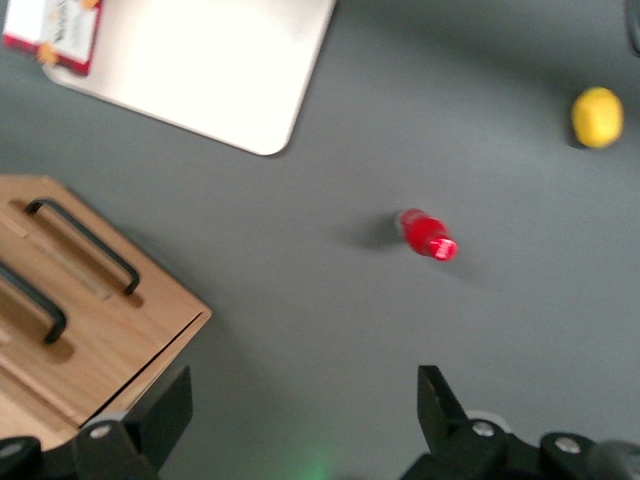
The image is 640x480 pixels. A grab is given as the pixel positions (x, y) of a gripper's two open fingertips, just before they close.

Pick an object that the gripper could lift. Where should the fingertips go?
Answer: [[418, 260], [447, 222]]

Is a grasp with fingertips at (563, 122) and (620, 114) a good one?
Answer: Yes

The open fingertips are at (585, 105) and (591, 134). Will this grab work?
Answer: No

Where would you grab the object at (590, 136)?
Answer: [[584, 88], [592, 149]]

